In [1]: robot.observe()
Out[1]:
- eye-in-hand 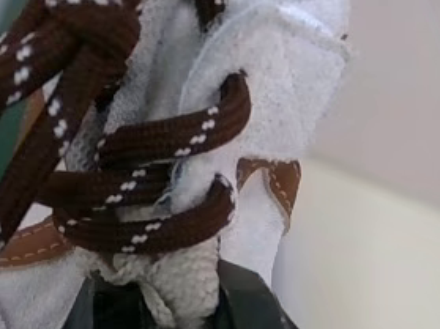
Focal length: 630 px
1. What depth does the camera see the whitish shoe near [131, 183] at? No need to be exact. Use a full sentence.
The range from the camera to the whitish shoe near [131, 183] is 8 centimeters.
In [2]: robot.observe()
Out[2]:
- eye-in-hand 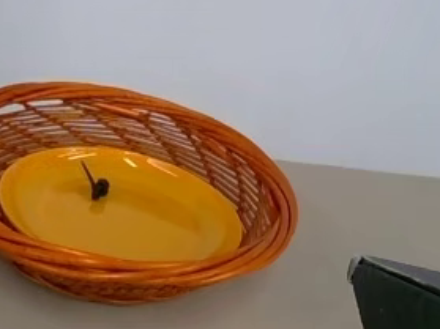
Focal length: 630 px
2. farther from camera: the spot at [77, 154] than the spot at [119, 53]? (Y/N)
N
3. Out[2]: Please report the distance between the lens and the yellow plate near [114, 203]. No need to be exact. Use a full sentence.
The distance from the camera to the yellow plate near [114, 203] comes out to 49 centimeters.
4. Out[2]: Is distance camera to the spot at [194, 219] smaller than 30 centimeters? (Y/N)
N
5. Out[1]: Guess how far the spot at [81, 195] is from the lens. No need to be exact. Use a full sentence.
From the lens, the spot at [81, 195] is about 8 centimeters away.
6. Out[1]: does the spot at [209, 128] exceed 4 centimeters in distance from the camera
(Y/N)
Y
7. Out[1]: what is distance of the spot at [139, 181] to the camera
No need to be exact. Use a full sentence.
The z-distance from the camera to the spot at [139, 181] is 8 centimeters.
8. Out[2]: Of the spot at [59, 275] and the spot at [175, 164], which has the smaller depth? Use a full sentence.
Of the spot at [59, 275] and the spot at [175, 164], the camera is closer to the spot at [59, 275].
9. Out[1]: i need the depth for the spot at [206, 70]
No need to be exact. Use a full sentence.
The distance from the camera to the spot at [206, 70] comes out to 8 centimeters.
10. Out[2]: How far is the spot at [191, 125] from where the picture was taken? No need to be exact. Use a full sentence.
In camera coordinates, the spot at [191, 125] has a depth of 53 centimeters.
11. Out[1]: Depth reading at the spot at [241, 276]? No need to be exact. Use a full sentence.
The estimated depth of the spot at [241, 276] from the camera is 8 centimeters.
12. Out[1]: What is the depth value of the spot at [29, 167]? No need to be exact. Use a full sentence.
The z-distance from the camera to the spot at [29, 167] is 7 centimeters.
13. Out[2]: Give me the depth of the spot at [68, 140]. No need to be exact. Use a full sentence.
In camera coordinates, the spot at [68, 140] has a depth of 51 centimeters.
